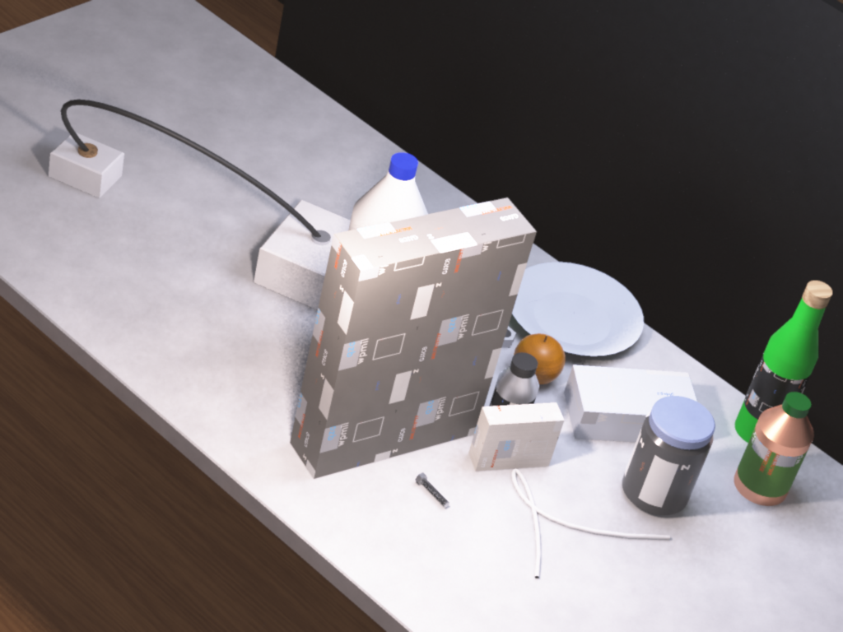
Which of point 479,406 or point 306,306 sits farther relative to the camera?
point 306,306

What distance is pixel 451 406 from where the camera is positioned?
2163mm

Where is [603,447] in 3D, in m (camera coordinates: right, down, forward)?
(0.215, 0.155, 2.252)

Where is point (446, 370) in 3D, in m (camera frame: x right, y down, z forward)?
(0.028, 0.061, 2.112)

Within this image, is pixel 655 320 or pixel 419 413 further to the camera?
pixel 655 320

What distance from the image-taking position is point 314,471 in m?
2.115

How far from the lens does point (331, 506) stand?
2.097 m

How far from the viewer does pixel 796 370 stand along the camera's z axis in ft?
7.289

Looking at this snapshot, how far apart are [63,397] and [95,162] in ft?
2.233

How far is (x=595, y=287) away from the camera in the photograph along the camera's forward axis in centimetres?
245.7

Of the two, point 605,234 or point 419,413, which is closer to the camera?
point 419,413

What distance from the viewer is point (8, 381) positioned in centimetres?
298.7

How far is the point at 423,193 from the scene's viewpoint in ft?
8.383

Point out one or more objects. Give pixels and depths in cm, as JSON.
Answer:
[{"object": "jar", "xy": [668, 455], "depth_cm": 211.7}, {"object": "plate", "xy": [578, 309], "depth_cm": 243.0}]

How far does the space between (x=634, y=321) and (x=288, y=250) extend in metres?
0.450

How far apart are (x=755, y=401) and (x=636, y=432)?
0.149 m

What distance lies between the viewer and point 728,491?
2.237 meters

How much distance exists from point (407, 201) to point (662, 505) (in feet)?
1.496
